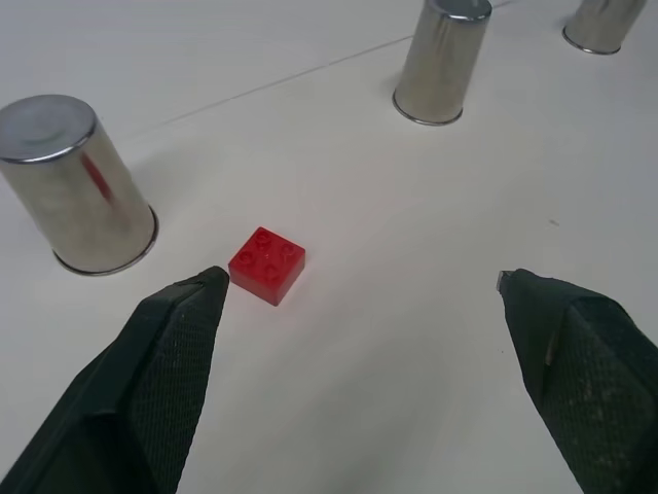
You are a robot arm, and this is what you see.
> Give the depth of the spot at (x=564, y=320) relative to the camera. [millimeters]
72 millimeters.
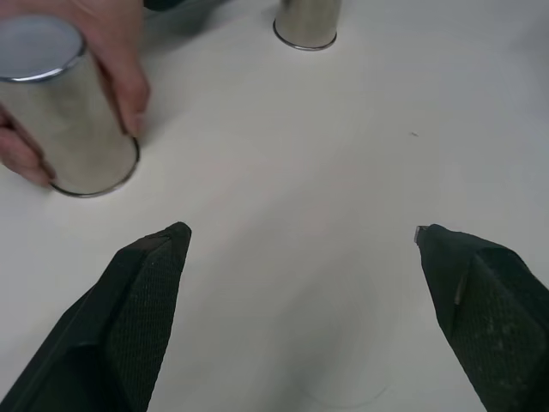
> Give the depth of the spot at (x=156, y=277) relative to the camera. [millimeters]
77 millimeters.
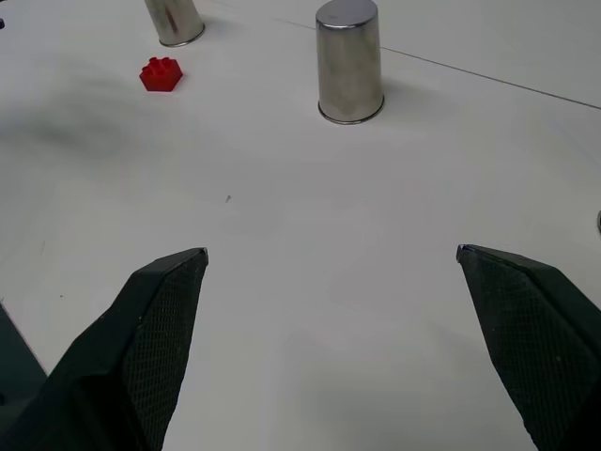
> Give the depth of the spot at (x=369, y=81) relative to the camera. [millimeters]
293 millimeters.
